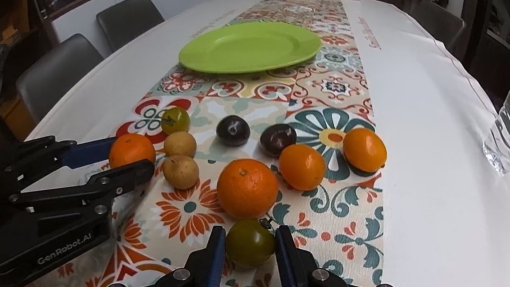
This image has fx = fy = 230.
(1) If this photo were mirrored top-to-bottom, would the green tomato near (x=250, y=245) appear on the right or left of the big orange near (x=130, y=148)?
Solution: right
(2) Which is horizontally closer to the right edge of the image, the green tomato near (x=250, y=245) or the big orange near (x=130, y=148)?
Solution: the green tomato
(3) Which of the big orange near (x=130, y=148) or the green tomato near (x=250, y=245) sits with a smaller gap to the image's lower border?
Solution: the green tomato
